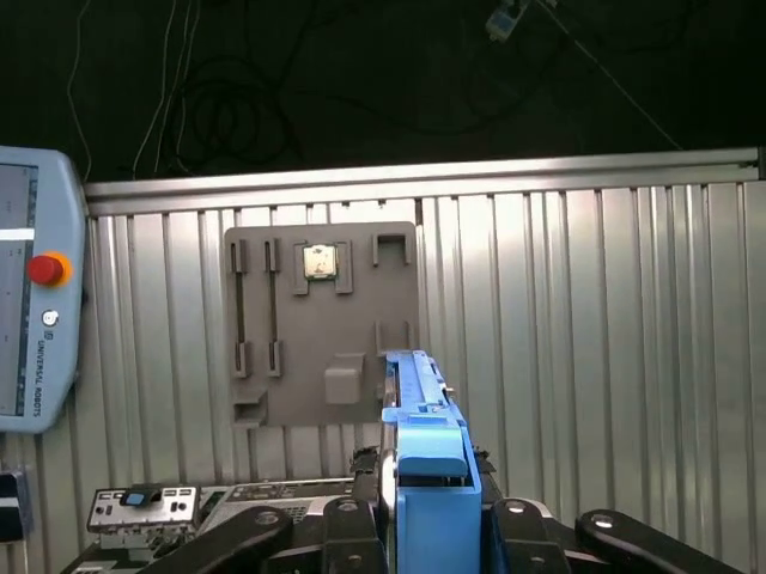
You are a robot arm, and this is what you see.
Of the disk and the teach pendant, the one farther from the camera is the teach pendant.
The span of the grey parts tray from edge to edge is 21 cm.
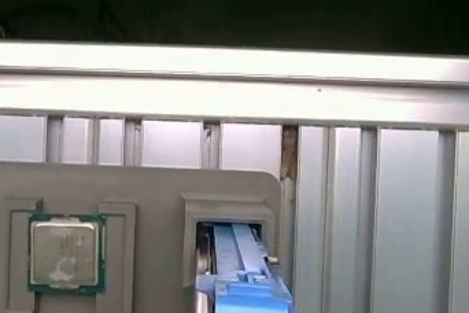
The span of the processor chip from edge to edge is 4 cm.
